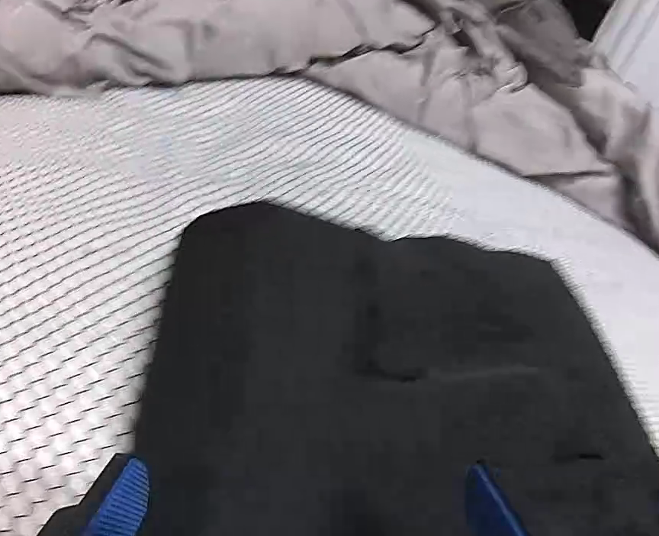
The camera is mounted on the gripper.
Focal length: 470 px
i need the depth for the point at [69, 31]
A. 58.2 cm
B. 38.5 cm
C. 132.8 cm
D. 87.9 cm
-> B
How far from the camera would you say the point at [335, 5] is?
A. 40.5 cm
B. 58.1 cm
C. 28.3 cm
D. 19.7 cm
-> B
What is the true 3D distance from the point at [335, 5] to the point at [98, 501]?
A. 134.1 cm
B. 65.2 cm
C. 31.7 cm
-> B
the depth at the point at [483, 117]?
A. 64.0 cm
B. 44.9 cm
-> A
